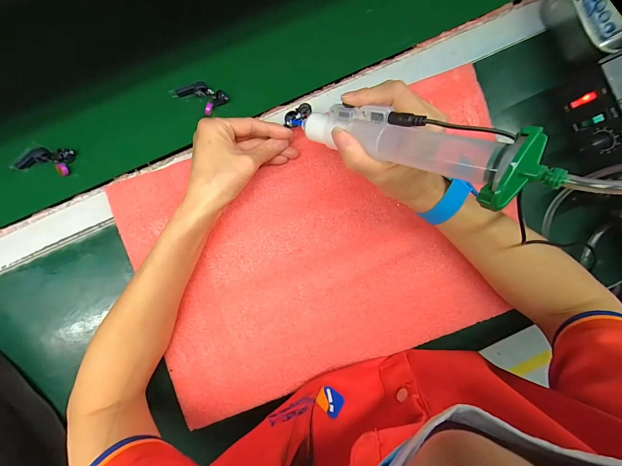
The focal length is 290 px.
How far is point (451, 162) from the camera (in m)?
0.185
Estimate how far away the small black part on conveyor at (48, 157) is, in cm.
30.3
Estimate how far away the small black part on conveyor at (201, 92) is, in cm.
31.1
